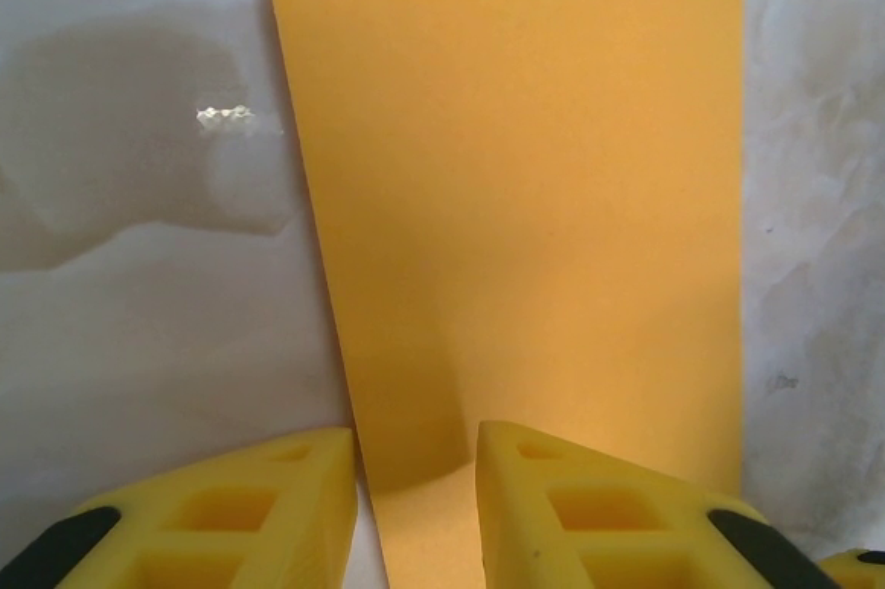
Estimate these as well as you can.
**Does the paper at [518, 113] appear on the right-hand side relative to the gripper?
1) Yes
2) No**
1)

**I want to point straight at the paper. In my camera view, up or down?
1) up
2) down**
1)

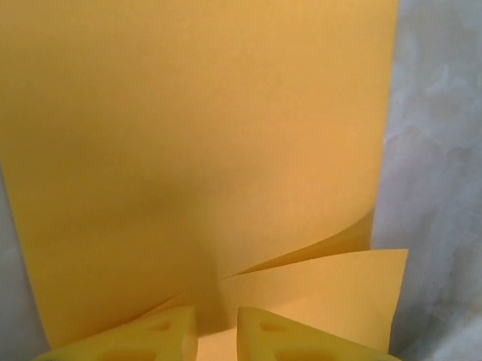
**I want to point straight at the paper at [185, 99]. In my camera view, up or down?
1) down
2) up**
2)

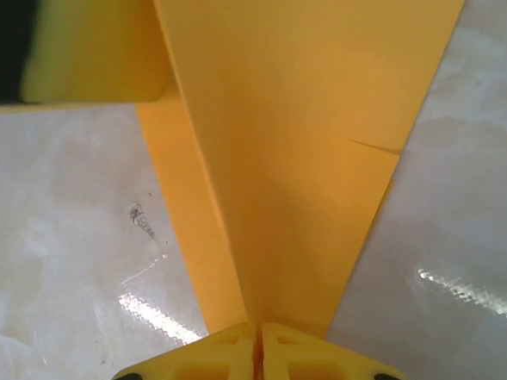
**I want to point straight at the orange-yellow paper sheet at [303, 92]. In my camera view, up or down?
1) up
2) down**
1)

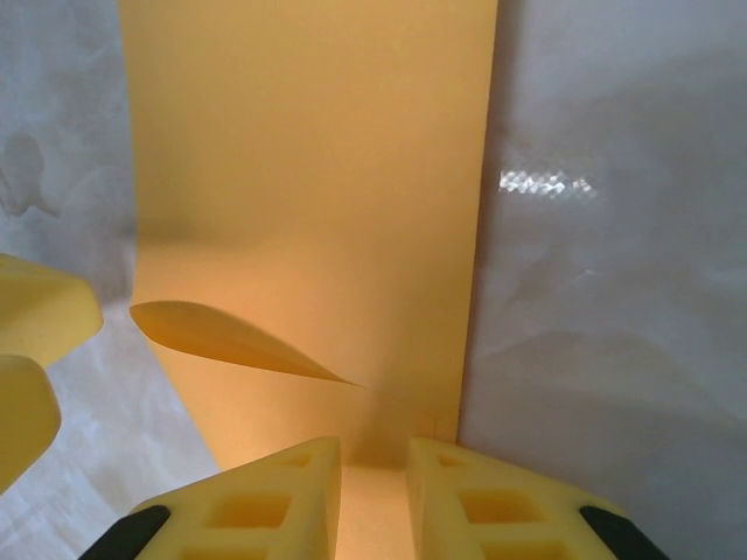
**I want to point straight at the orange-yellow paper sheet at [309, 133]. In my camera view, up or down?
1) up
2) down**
1)

